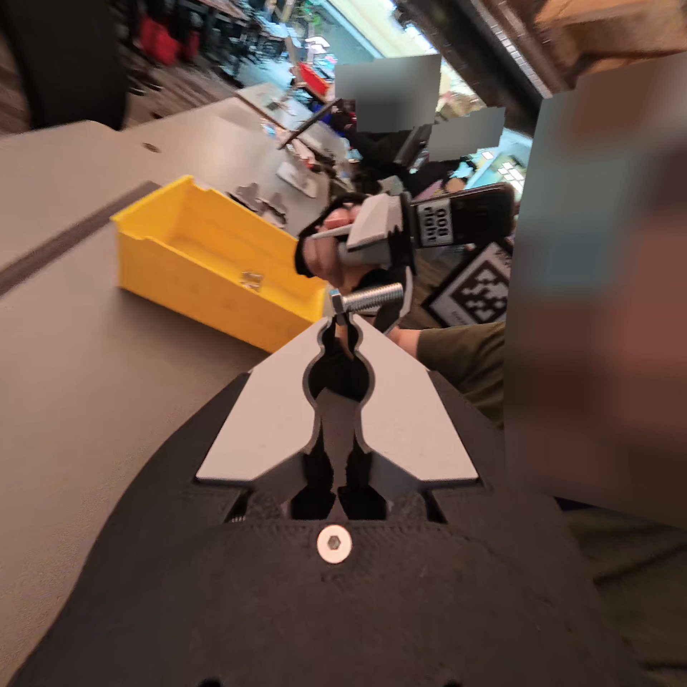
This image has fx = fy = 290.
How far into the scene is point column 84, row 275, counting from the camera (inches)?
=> About 14.4 inches.
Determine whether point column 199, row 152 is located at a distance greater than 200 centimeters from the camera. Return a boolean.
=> false
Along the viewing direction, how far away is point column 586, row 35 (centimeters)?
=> It's roughly 390.0 centimeters from the lens.
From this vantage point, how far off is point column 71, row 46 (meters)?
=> Depth: 0.667 meters.
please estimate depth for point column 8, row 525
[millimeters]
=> 208 millimeters from the camera.
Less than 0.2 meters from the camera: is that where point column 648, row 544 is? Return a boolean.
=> false
